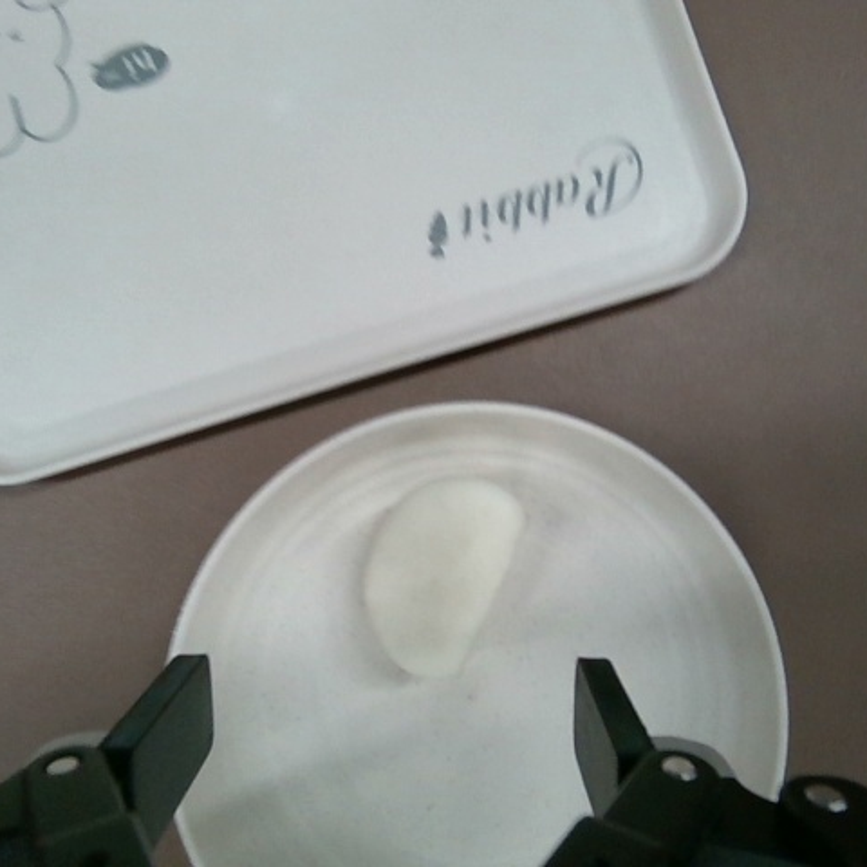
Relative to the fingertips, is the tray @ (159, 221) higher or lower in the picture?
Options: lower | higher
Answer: higher
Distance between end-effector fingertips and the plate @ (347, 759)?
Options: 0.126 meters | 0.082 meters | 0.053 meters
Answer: 0.082 meters
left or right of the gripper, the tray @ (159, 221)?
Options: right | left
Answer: left
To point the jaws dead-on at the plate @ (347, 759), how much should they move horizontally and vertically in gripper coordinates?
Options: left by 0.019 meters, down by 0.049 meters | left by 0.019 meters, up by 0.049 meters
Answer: left by 0.019 meters, down by 0.049 meters
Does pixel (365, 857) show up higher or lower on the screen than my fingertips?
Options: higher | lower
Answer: lower
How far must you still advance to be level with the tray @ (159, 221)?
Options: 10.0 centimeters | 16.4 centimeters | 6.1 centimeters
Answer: 10.0 centimeters
